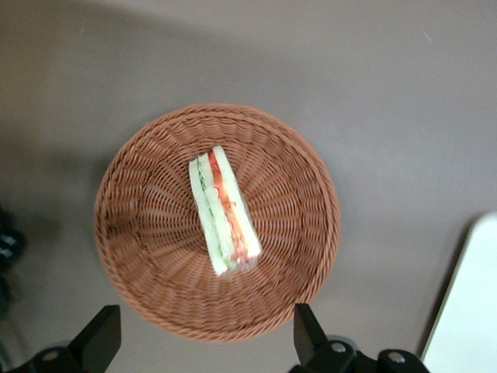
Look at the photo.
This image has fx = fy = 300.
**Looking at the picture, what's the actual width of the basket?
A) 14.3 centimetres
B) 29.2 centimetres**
B

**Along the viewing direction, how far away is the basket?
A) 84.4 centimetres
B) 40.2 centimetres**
B

